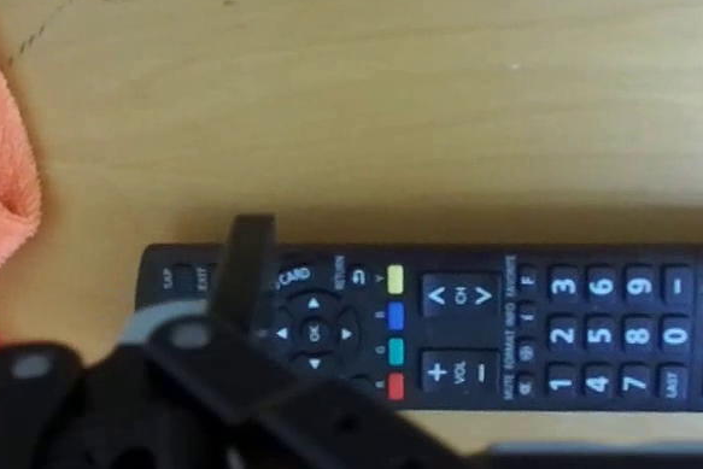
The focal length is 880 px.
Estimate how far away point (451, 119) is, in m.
0.27
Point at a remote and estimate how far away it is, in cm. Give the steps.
Position in the image: (451, 327)
Opposite edges: (532, 247), (532, 409)
Span in pixels = 409 - 247 = 162 px
True span ~ 4.8 cm
Depth = focal length * true span / span in pixels = 880 * 4.8 / 162 = 26.1 cm
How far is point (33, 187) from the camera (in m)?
0.27
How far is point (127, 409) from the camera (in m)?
0.11
